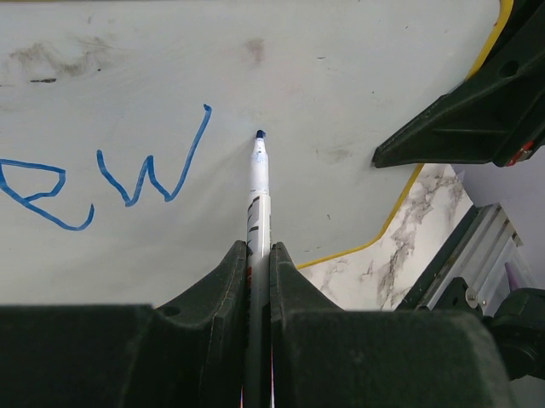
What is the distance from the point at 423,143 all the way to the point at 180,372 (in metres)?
0.19

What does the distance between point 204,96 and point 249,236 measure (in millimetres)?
59

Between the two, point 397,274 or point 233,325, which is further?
point 397,274

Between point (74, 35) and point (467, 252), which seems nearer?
point (74, 35)

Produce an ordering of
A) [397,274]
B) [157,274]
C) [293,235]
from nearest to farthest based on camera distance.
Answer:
[157,274] < [293,235] < [397,274]

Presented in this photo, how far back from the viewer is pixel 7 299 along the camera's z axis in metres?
0.17

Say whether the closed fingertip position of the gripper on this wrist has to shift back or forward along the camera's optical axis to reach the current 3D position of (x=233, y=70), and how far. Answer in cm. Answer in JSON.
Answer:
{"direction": "back", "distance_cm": 2.0}

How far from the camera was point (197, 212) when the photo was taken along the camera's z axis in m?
0.18

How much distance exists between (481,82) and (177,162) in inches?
6.46

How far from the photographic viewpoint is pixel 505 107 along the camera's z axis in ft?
0.63

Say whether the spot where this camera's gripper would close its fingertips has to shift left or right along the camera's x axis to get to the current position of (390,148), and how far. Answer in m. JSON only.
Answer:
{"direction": "right", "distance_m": 0.075}

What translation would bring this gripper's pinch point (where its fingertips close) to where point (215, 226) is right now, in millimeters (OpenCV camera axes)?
(-28, -8, 48)

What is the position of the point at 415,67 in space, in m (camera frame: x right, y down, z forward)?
(0.070, -0.070, 0.164)

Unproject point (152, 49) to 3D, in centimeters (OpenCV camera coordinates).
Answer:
(-4.2, -5.4, 11.2)

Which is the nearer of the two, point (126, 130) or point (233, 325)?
point (233, 325)

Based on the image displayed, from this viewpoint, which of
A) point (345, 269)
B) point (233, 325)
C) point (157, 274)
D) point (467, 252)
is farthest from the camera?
point (467, 252)

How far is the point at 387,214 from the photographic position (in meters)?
0.27

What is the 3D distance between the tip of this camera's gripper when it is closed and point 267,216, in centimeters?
2.0

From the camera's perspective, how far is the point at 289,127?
0.16 m

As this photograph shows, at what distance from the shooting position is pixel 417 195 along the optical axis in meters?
0.50

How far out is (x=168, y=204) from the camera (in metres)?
0.17

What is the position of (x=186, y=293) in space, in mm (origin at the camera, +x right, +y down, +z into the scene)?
(-24, 23, 90)

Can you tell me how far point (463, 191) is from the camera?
1.880 feet

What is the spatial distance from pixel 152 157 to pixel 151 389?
4.72 inches

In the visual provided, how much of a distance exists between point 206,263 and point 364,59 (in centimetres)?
15.3

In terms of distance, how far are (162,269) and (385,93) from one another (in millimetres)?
165

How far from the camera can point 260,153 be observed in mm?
149
